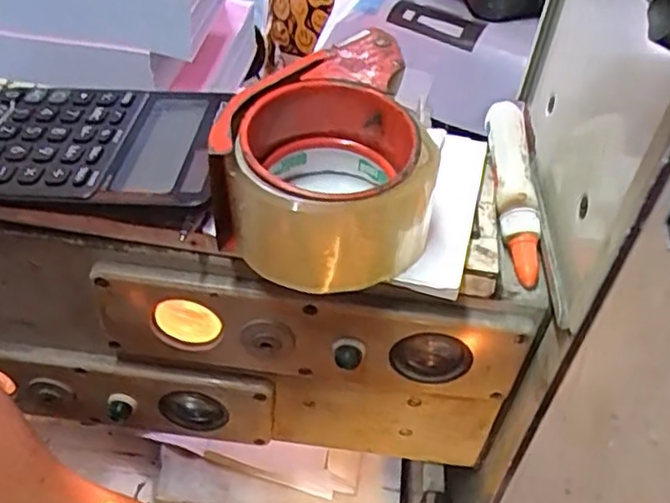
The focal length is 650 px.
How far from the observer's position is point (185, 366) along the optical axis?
1.289 feet

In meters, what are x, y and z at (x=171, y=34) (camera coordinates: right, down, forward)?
(-0.124, -0.165, 0.493)

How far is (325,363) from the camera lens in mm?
368

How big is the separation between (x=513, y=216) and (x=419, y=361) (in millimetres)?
92

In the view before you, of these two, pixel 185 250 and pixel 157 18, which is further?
pixel 157 18

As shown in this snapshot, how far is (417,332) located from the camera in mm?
342

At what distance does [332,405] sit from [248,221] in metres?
0.17

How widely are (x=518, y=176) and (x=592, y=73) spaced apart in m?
0.12

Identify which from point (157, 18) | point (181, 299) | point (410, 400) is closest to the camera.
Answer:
point (181, 299)

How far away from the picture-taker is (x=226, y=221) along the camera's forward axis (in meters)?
0.30

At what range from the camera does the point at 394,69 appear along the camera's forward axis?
32.4 cm

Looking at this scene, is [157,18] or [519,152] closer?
[519,152]

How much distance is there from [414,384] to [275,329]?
89 mm

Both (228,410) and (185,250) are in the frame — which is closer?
(185,250)

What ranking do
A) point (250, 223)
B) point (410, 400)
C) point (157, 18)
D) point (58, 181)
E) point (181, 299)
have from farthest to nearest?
point (157, 18), point (410, 400), point (181, 299), point (58, 181), point (250, 223)

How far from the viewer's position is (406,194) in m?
0.27

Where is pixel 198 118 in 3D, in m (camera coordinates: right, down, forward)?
(-0.078, -0.076, 0.370)

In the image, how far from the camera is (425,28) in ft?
2.98

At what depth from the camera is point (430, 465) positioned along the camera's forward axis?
0.44 metres

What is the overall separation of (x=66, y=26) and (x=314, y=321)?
1.075ft

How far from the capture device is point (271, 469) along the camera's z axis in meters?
0.52

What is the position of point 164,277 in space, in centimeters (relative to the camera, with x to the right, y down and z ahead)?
(-8.8, 1.4, 33.5)

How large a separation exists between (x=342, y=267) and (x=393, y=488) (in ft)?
1.00
